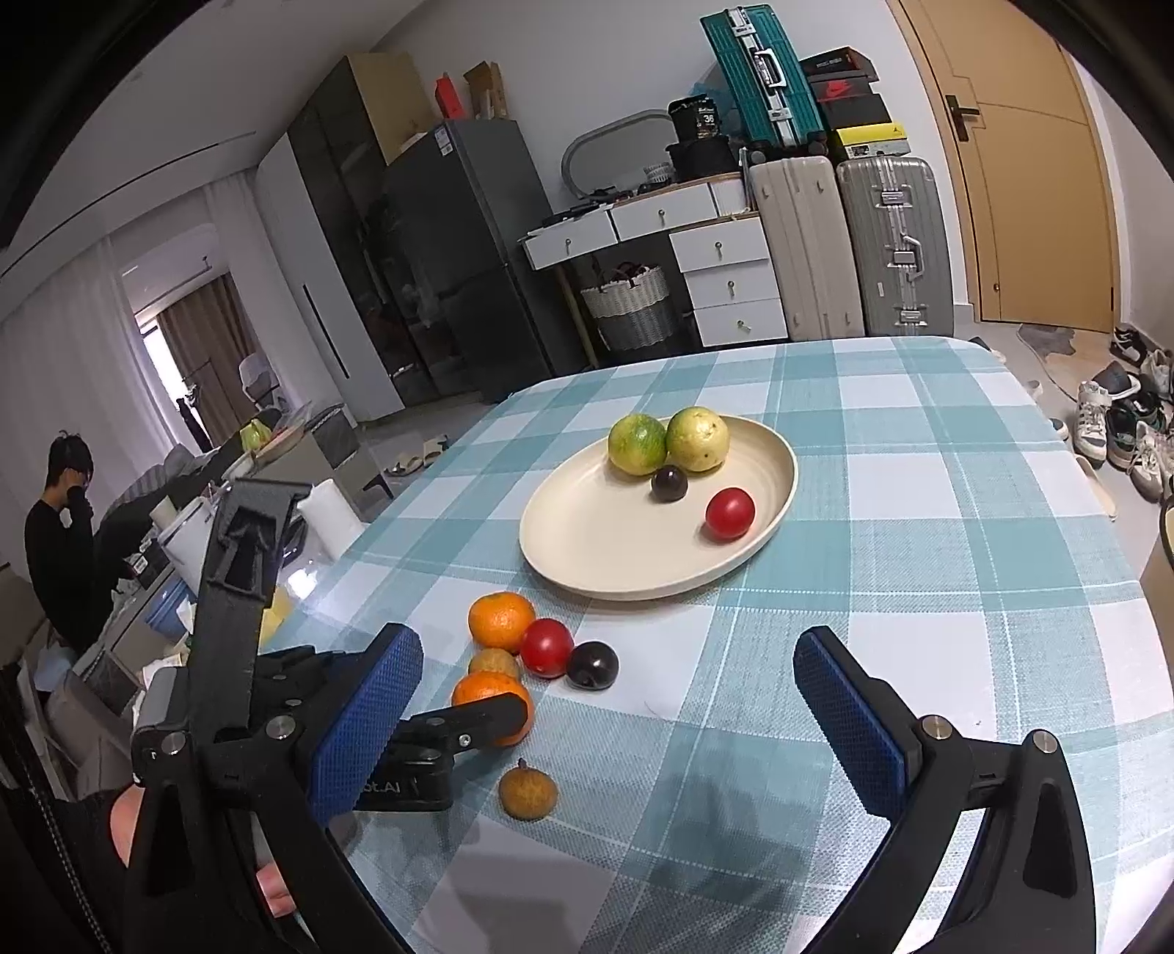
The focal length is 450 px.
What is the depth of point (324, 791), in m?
0.054
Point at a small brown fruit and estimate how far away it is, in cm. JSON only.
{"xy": [527, 793], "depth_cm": 15.1}
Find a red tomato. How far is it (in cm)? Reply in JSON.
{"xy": [731, 508], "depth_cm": 24.3}
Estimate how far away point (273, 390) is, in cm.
255.0
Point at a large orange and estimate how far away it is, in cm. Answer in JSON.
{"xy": [475, 687], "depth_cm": 18.2}
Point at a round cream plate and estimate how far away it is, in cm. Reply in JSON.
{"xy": [593, 531], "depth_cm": 29.9}
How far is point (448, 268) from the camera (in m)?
1.711
